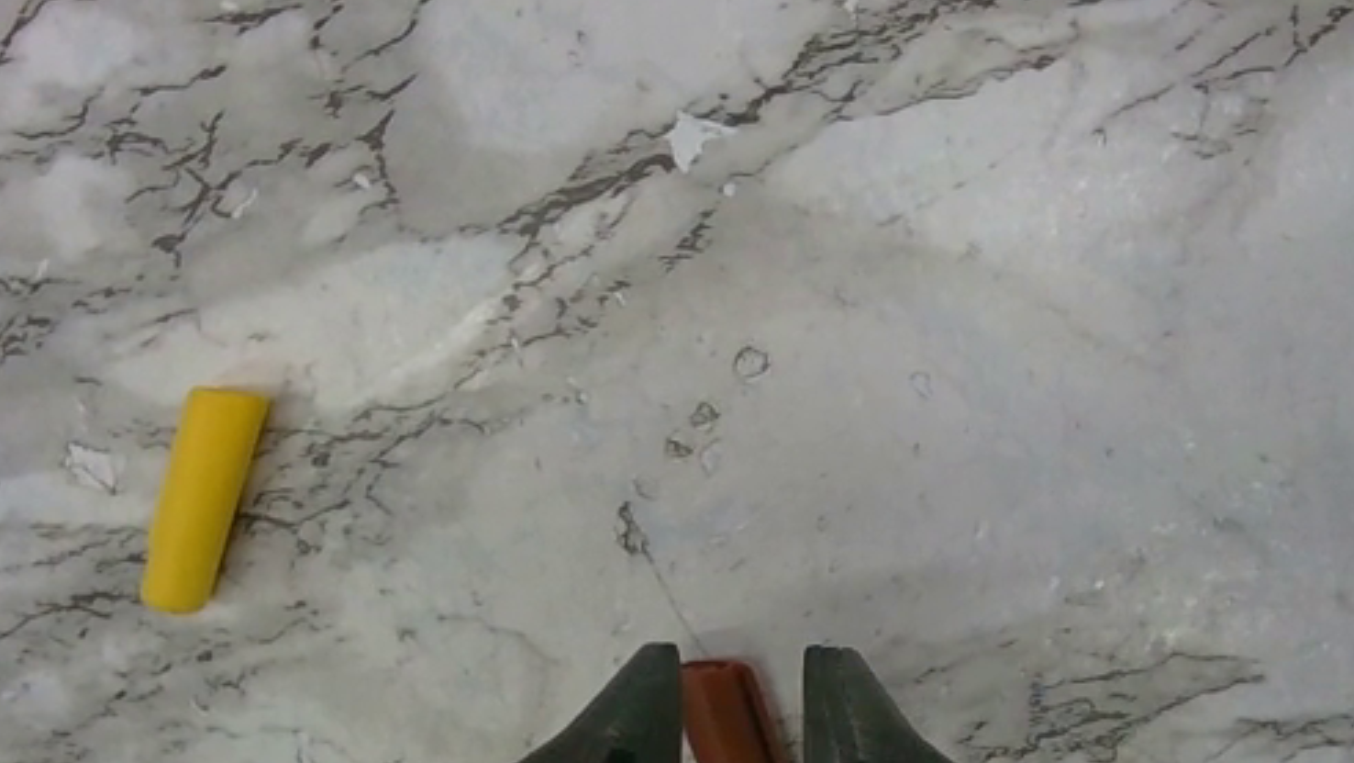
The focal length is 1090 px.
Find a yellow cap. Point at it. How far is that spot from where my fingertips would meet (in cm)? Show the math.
Where the fingertips would meet: at (742, 667), depth ≈ 14.9 cm
Yellow cap: at (221, 420), depth ≈ 18.1 cm
Forward = object depth - fingertip depth = 18.1 - 14.9 = 3.2 cm
Right of the fingertips ≈ -8.9 cm
Down from the fingertips ≈ -3.7 cm
Distance = sqrt(forward^2 + right^2 + down^2) = sqrt(3.2^2 + (-8.9)^2 + (-3.7)^2) = 10.2 cm
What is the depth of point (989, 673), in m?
0.189
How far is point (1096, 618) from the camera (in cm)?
18.5
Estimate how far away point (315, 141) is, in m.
0.181
